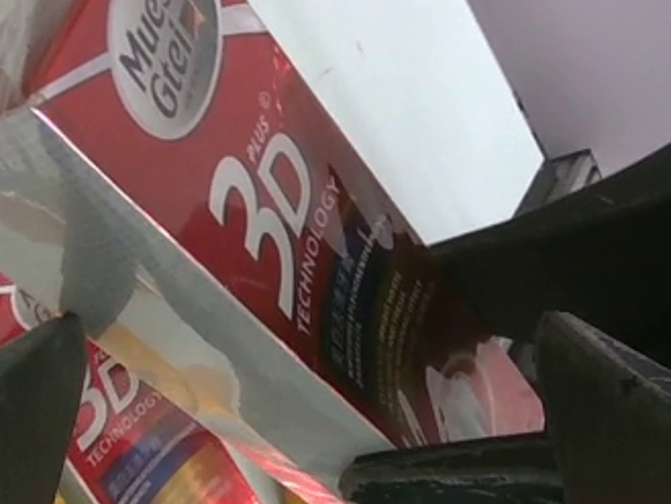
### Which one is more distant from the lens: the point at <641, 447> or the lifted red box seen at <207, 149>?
The lifted red box seen at <207, 149>, by depth.

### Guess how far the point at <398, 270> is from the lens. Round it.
Its depth is about 0.19 meters.

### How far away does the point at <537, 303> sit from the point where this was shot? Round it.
About 0.22 meters.

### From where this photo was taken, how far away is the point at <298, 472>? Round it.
That's 0.18 meters.

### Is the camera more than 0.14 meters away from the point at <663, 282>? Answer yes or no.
yes

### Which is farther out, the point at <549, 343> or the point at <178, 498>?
Looks like the point at <178, 498>.

